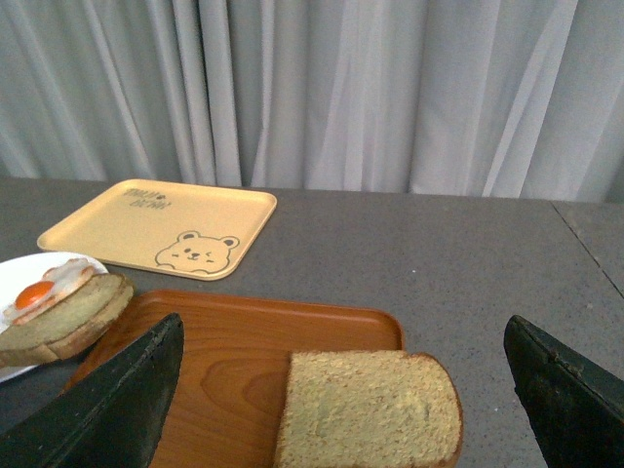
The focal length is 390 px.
Input: What's the depth to the spot at (80, 38)? Measure in cm.
Output: 62.1
Input: Camera distance of the spot at (564, 90)? Measure in cm.
Output: 54.7
Input: Which one is closer to the lens, the spot at (142, 189) or the spot at (125, 259), in this image?
Output: spot at (125, 259)
Input: Guess how far the spot at (360, 129) is from the lens. Measure in cm.
Output: 62.1
Input: Do you think the spot at (168, 41) or the spot at (329, 370) is closer to the camera?
Output: spot at (329, 370)
Input: Calculate the distance from the spot at (168, 41) to the spot at (80, 38). Measure in cm.
Output: 15.9
